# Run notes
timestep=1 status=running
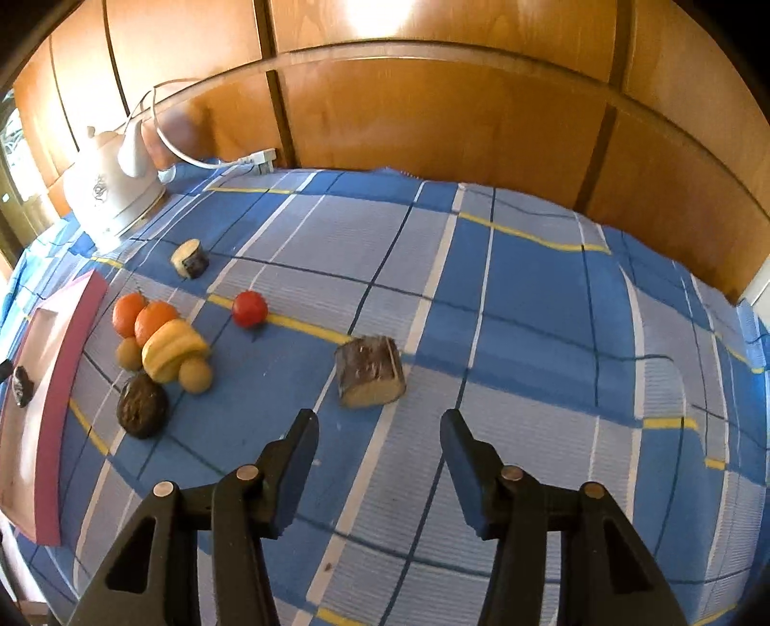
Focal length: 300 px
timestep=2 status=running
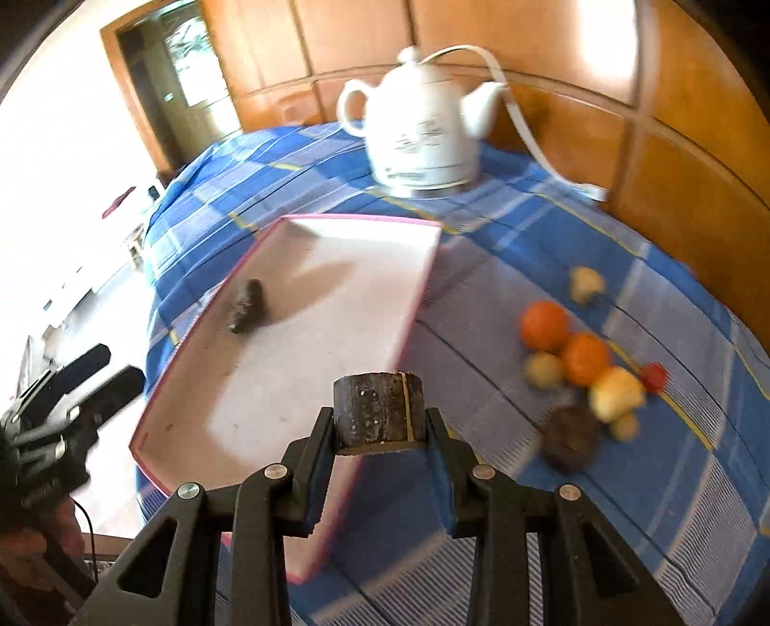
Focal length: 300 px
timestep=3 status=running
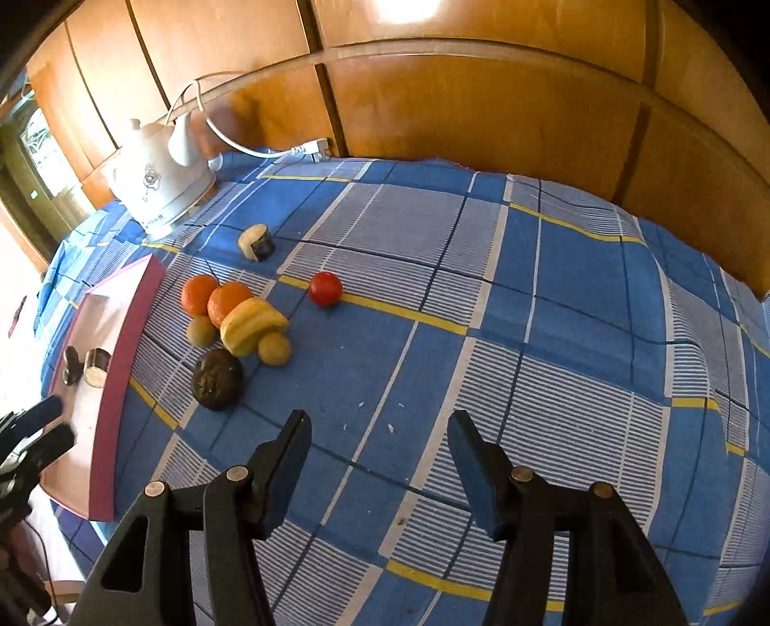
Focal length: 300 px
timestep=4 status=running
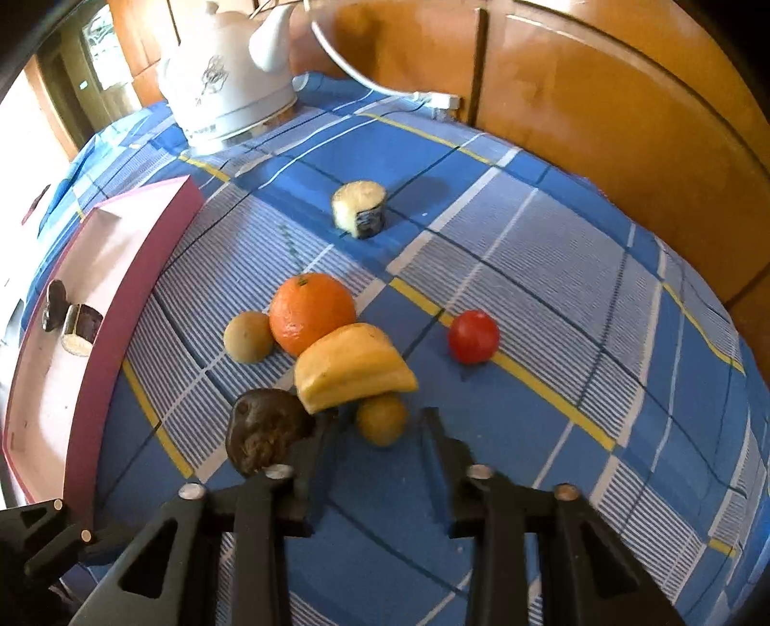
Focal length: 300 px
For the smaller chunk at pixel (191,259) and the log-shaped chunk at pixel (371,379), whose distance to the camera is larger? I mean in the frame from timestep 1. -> the smaller chunk
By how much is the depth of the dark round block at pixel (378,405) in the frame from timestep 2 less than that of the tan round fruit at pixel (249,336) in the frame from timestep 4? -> 3 cm
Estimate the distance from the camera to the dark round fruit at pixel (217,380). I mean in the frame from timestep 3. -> 18 cm
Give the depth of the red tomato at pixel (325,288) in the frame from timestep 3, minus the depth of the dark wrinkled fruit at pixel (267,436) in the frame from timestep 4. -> 10 cm
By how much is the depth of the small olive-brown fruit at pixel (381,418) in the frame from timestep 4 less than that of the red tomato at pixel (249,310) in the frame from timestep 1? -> 7 cm
